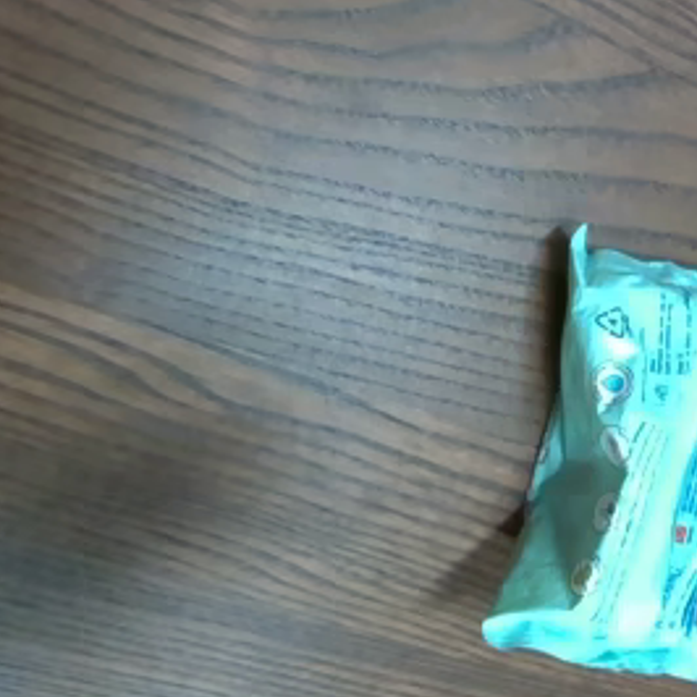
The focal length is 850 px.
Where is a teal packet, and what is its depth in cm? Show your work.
Pixel: (677, 344)
Edges: (595, 667), (686, 271)
Size in the image = sqrt((686 - 595)^2 + (667 - 271)^2) = 406 px
True size: about 12.2 cm
Depth = focal length * true size / size in the image = 850 * 12.2 / 406 = 25.5 cm
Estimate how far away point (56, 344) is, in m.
0.229
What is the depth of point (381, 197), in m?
0.241
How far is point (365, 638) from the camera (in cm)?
27.0
